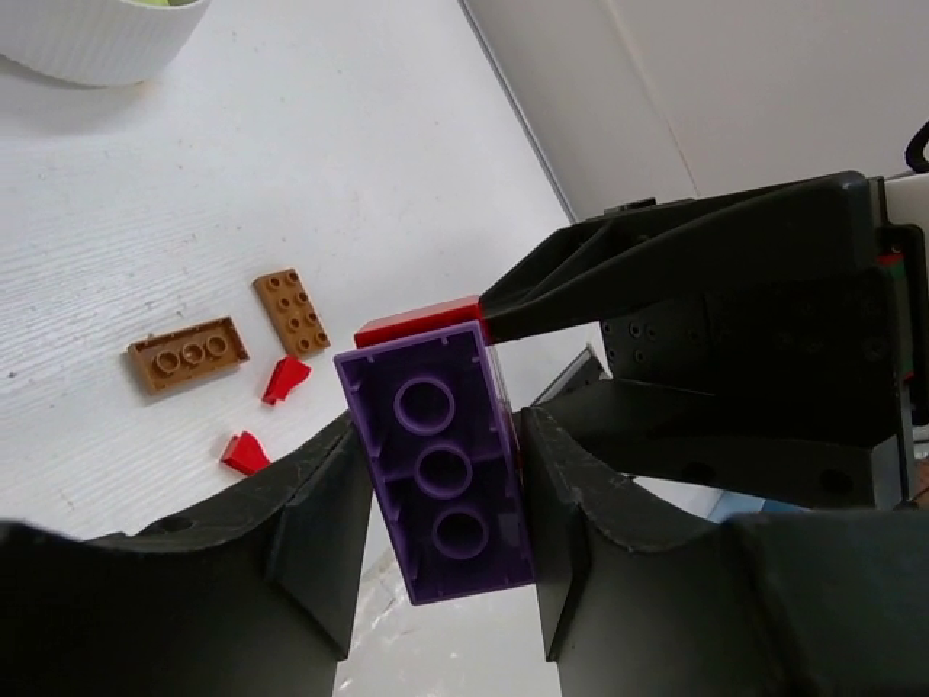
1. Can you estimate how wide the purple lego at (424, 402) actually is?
Probably around 3.1 centimetres.
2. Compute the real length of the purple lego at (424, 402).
That's around 6.1 centimetres.
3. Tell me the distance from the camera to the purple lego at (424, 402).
The purple lego at (424, 402) sits about 12.5 centimetres away.
